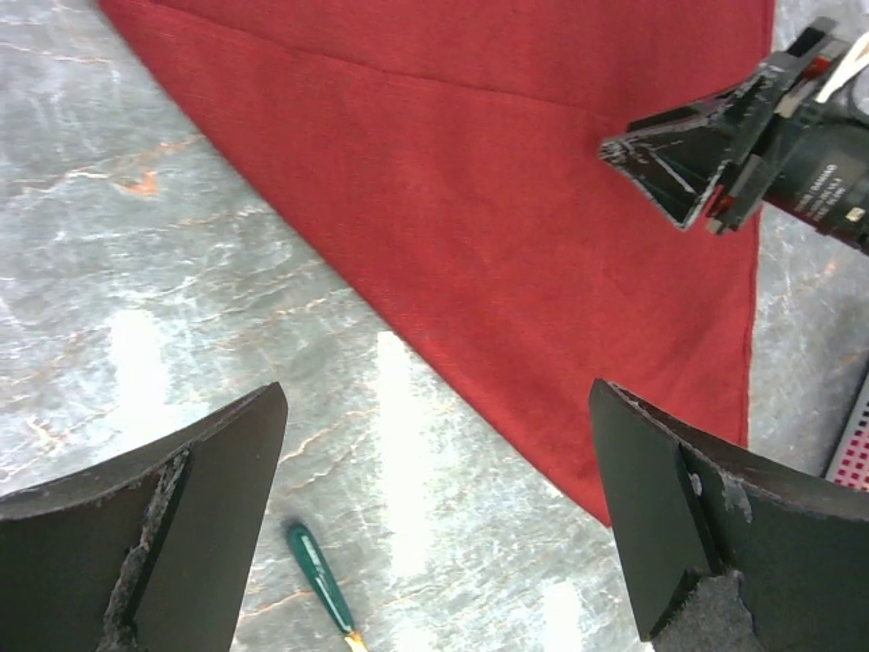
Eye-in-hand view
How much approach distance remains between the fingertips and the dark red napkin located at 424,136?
22.7 centimetres
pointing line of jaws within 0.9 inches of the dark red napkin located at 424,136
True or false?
false
